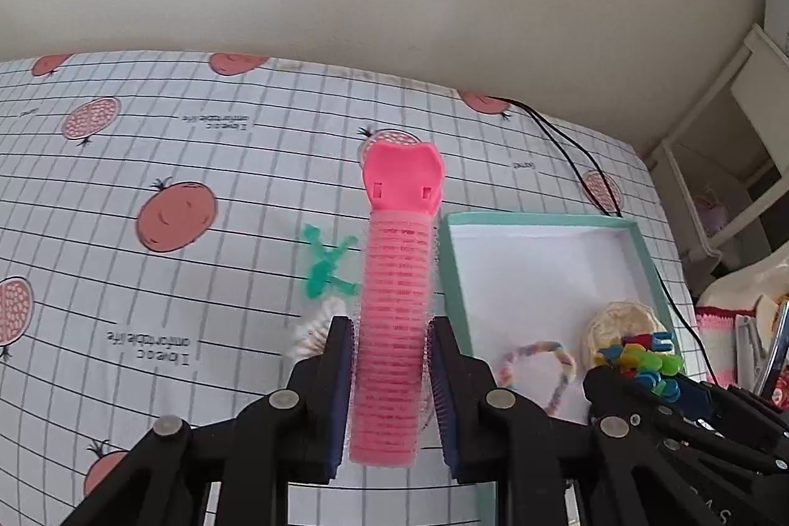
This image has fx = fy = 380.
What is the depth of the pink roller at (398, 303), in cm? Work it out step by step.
Actual size: about 2.1 cm
Endpoints: (361, 302), (428, 305)
Apparent size = sqrt((428 - 361)^2 + (305 - 302)^2) = 67 px
Depth = focal length * actual size / apparent size = 380 * 2.1 / 67 = 11.9 cm
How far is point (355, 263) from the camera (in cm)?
28.7
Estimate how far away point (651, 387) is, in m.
0.130
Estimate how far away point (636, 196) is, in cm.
41.7
